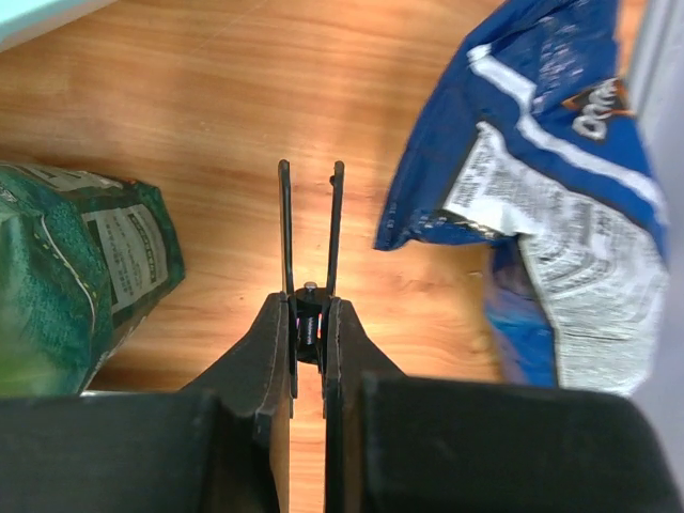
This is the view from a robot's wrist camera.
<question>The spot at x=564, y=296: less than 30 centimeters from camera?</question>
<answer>Yep.</answer>
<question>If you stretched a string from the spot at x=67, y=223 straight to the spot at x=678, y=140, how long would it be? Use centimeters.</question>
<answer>40.5 centimeters.</answer>
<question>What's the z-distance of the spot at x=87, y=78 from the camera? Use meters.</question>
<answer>0.256 meters.</answer>
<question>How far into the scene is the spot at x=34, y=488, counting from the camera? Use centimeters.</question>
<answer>2.9 centimeters.</answer>
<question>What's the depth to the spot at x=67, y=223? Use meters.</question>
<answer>0.172 meters.</answer>
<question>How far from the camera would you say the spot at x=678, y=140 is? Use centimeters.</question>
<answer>35.3 centimeters.</answer>
